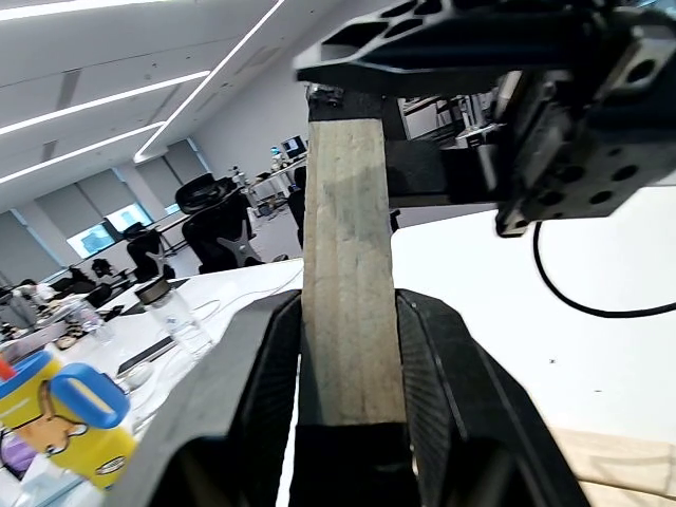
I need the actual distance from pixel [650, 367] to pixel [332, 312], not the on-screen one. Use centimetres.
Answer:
31.6 centimetres
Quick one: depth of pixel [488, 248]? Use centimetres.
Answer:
52.9 centimetres
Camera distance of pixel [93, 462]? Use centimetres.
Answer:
41.5 centimetres
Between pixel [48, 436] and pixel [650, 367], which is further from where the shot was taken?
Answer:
pixel [48, 436]
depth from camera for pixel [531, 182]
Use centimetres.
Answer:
12.7 centimetres
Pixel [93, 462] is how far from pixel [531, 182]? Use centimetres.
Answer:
56.9 centimetres
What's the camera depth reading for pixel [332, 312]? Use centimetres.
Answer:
8.8 centimetres
